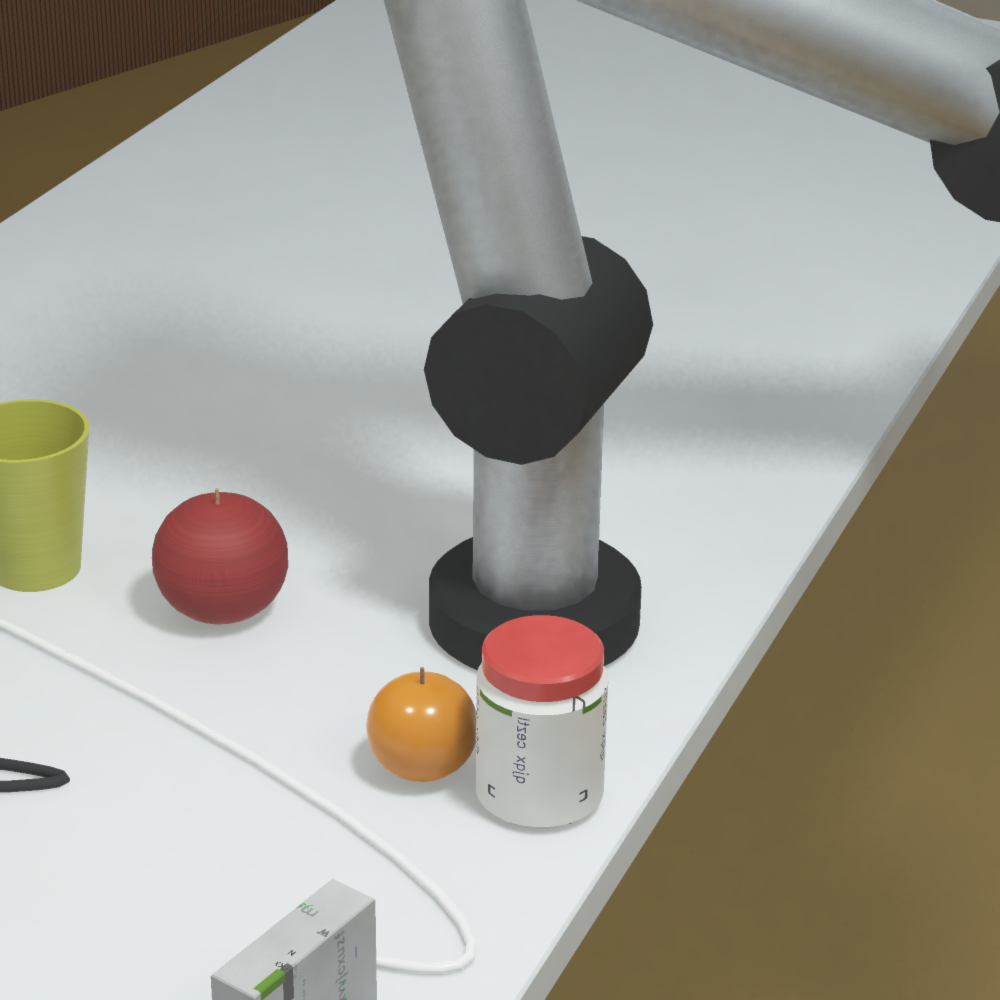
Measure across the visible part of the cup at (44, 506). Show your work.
Physical span ~ 11.9 cm
Opposite edges: (44, 590), (45, 400)
Apparent span = sqrt((45 - 44)**2 + (590 - 400)**2) = 190 px
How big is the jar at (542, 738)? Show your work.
Physical span ~ 11.5 cm
Opposite edges: (542, 615), (542, 828)
Apparent span = 828 - 615 = 213 px
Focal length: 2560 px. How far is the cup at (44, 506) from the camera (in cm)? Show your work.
Distance from the camera = focal length * physical span / apparent span = 2560 * 11.9 / 190 = 160.3 cm
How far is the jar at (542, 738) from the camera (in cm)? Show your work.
Distance from the camera = focal length * physical span / apparent span = 2560 * 11.5 / 213 = 138.2 cm
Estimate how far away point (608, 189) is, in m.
2.159
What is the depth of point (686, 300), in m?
1.975
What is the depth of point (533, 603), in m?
1.523
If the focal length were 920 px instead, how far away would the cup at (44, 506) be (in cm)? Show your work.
Distance from the camera = focal length * physical span / apparent span = 920 * 11.9 / 190 = 57.6 cm
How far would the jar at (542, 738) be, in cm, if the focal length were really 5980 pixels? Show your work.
Distance from the camera = focal length * physical span / apparent span = 5980 * 11.5 / 213 = 322.9 cm
